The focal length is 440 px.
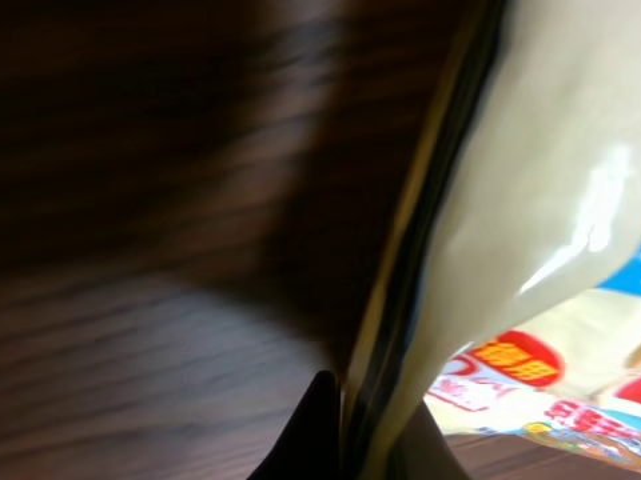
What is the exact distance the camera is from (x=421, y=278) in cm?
9.2

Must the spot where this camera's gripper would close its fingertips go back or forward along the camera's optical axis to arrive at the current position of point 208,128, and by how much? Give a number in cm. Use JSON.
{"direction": "back", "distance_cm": 2.0}

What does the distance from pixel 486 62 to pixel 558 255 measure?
4.5 centimetres

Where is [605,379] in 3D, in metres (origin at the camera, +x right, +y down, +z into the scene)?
(0.078, 0.038, 0.112)

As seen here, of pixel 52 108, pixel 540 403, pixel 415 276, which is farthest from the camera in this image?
pixel 540 403

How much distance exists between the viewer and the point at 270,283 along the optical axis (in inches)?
3.70

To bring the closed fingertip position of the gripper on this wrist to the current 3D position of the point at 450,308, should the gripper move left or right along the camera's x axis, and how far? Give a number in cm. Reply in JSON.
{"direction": "right", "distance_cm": 2.3}

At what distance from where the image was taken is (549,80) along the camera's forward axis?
73 mm

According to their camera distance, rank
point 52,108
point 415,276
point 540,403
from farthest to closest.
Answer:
point 540,403 → point 415,276 → point 52,108

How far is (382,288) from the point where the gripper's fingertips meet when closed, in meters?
0.03

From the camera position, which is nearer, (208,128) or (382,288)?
(208,128)

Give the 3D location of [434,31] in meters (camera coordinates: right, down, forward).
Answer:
(0.020, -0.037, 0.075)

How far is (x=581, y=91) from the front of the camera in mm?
74

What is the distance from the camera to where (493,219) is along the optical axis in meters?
0.09

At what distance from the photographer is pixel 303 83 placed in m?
0.07

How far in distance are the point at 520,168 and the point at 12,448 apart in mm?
124

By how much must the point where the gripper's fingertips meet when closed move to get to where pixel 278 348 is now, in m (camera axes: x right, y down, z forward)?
(-0.016, -0.008, 0.009)

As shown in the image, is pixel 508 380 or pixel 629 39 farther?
pixel 508 380

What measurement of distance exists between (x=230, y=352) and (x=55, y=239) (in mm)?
43

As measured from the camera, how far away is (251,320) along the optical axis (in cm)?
9.8

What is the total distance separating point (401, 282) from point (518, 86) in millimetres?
45

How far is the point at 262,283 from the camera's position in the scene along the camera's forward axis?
0.307 feet

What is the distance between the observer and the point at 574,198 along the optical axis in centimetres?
8.5

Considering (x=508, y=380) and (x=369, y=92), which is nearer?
(x=369, y=92)

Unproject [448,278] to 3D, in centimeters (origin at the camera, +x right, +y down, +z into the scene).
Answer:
(2.8, 0.8, 9.2)

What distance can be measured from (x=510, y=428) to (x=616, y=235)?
65 mm
